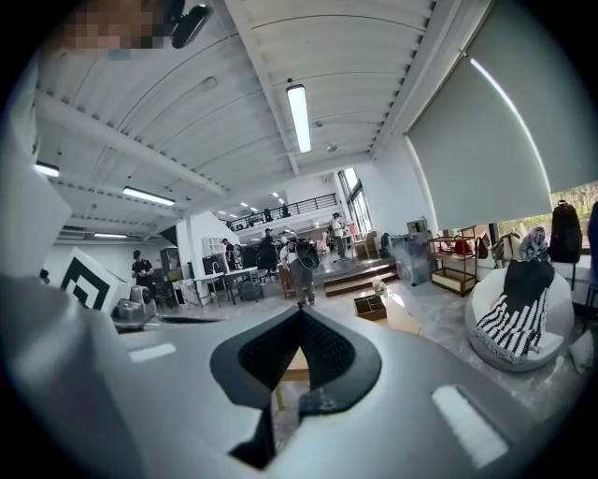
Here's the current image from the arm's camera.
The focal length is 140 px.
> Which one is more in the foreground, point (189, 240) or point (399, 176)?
It looks like point (399, 176) is nearer.
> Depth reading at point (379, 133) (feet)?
I'd estimate 7.2 ft.
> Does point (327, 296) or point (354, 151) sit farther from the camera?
That's point (354, 151).
